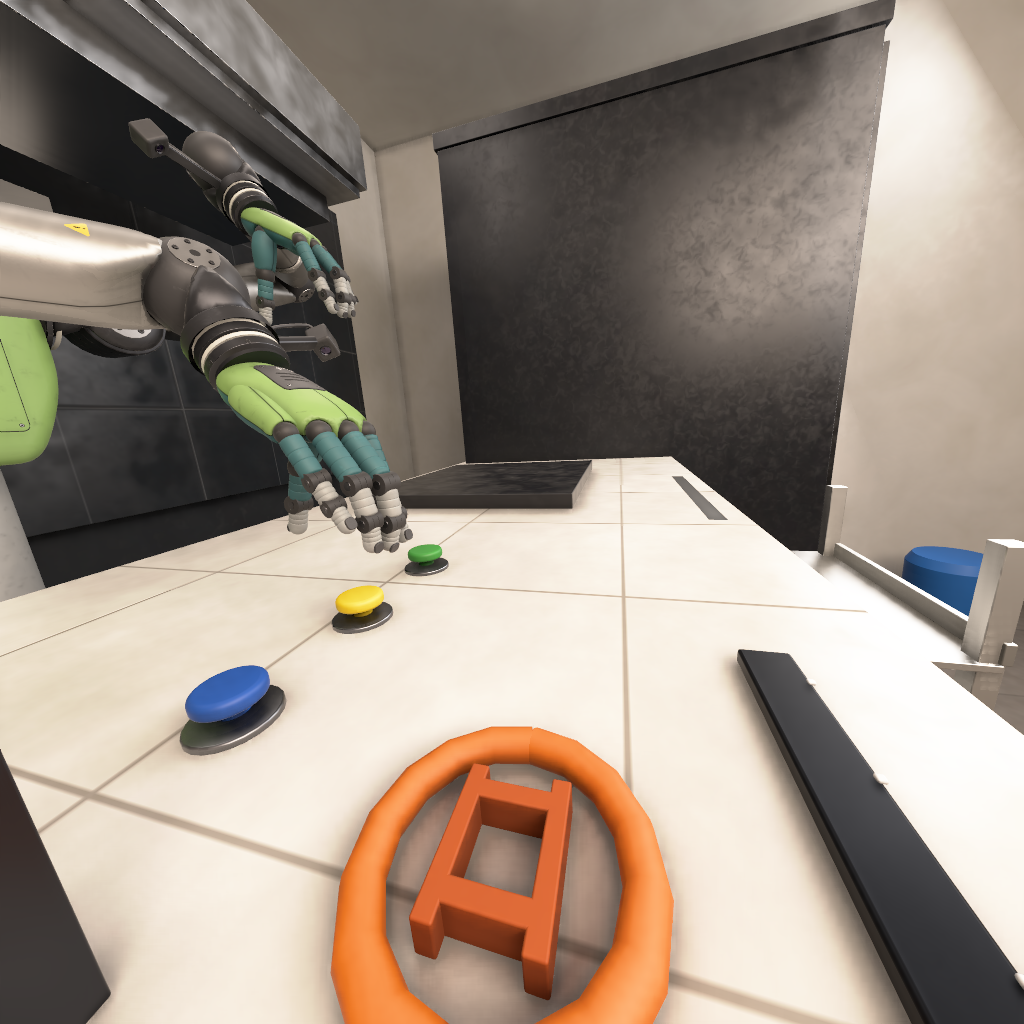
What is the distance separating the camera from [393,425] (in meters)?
2.452

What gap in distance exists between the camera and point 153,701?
0.809 ft

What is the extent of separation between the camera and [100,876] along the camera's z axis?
0.484ft

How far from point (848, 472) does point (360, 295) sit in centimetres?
283.9

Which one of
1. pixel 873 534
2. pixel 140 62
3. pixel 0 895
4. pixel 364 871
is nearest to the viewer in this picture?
pixel 0 895

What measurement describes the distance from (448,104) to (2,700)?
2807 millimetres

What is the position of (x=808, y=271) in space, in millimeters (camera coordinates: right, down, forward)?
(928, -752, 1180)

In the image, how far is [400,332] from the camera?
2474 millimetres

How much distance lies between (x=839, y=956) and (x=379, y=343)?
104.09 inches

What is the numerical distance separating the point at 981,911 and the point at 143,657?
0.477 metres

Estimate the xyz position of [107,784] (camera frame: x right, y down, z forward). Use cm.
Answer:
(-20.1, 13.6, 18.8)

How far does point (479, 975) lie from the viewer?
0.375 ft

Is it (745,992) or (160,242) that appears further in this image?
(160,242)

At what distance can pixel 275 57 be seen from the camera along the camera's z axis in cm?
77.5

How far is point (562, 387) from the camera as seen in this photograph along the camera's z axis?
1457 millimetres

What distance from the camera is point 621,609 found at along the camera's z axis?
325mm

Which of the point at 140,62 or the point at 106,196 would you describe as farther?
the point at 106,196

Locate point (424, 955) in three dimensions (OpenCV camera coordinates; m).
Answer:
(-0.028, 0.140, 0.119)

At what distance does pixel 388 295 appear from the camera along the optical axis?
2395 millimetres

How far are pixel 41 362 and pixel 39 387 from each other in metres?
0.034

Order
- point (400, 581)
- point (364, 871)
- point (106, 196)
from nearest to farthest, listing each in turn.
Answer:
point (364, 871) → point (400, 581) → point (106, 196)

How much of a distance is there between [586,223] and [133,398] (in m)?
1.525
